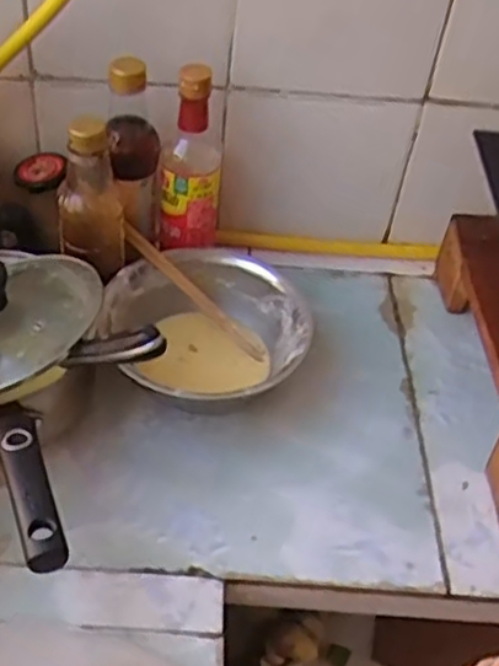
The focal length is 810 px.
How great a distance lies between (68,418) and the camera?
29.23 inches

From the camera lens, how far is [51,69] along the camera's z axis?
85.4 cm

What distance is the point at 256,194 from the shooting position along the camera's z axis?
103.1 cm

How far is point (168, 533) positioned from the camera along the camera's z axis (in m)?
0.695

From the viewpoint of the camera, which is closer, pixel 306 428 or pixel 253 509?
pixel 253 509

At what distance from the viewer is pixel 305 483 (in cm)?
75.7

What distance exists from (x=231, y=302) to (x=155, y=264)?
0.095 meters

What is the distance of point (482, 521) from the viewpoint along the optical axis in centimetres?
75.0

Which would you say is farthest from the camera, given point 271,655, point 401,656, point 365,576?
point 401,656

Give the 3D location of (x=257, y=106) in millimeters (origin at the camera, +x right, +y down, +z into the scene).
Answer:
(8, -247, 889)

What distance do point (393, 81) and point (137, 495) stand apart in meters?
0.900

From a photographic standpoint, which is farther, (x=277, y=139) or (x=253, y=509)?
(x=277, y=139)

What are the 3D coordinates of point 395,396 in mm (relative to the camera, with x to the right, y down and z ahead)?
(150, 65, 854)

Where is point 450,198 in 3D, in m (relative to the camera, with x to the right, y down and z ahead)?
(0.241, -0.162, 0.998)

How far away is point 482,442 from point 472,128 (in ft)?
1.124

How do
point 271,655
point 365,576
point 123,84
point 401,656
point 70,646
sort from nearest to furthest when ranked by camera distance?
point 70,646, point 365,576, point 123,84, point 271,655, point 401,656

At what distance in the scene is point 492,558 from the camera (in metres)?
0.728

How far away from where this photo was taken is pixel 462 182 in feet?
3.186

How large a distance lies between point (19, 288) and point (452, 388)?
0.458 meters

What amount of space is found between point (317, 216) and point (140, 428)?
0.420m

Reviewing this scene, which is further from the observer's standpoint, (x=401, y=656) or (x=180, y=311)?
(x=401, y=656)

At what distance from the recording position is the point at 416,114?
904mm

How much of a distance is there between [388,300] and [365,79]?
0.500m
